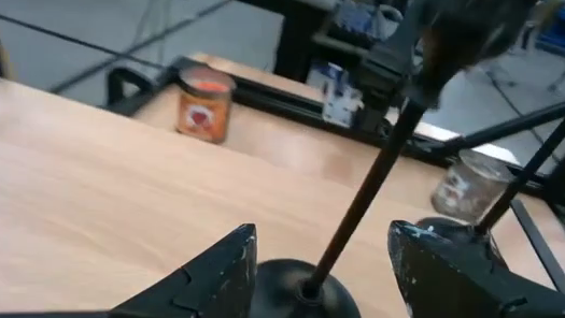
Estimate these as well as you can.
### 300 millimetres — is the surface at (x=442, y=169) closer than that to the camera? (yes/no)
No

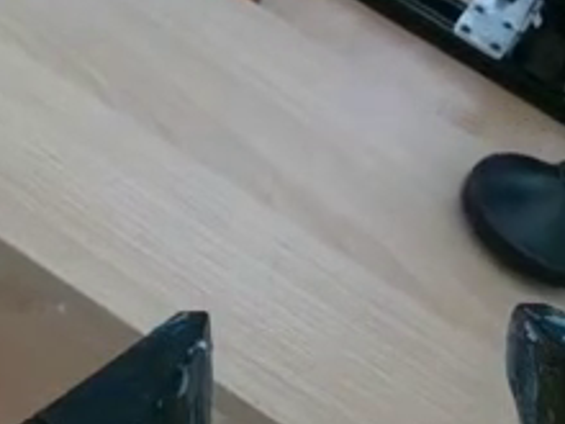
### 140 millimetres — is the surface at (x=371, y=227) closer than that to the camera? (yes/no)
No

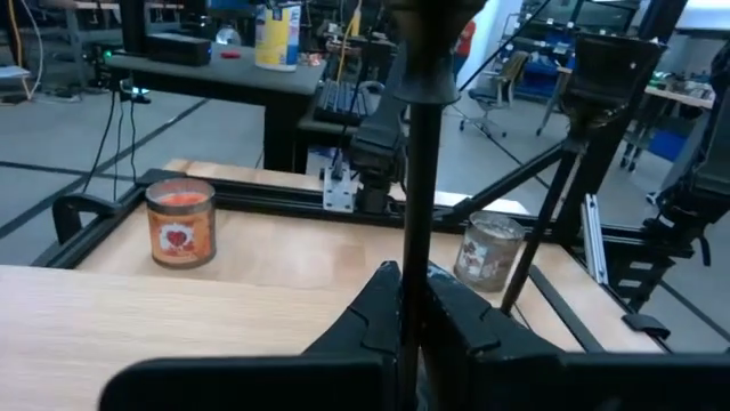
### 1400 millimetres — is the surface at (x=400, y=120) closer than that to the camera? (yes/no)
Yes

